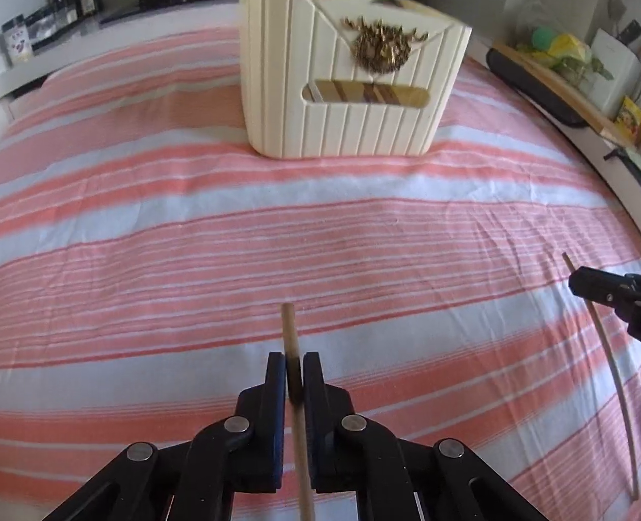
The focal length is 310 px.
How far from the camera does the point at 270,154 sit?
22.2cm

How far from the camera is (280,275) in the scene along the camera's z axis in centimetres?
16.8

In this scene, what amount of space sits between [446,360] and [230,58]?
1.369ft

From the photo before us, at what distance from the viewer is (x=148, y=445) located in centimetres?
5.7

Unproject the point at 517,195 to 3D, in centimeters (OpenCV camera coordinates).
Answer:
(18.8, -6.4, 25.2)

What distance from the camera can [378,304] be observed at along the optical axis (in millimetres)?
166

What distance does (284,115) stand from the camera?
19.6 centimetres

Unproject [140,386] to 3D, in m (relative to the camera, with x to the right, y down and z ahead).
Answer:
(-0.084, 0.059, 0.123)

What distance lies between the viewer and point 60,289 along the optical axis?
0.141 metres

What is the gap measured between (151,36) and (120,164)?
40.7cm

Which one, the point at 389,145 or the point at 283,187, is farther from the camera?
the point at 389,145

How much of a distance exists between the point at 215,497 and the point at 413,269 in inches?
6.35

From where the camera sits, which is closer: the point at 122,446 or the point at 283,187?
the point at 122,446

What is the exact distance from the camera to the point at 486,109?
13.80 inches

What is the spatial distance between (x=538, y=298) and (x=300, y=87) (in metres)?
0.216

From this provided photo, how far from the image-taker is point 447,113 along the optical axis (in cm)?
31.2

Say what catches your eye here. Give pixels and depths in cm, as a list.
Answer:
- wooden chopstick (290,331): 13.1 cm
- striped cloth (139,249): 16.4 cm

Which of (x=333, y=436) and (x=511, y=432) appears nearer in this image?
(x=333, y=436)
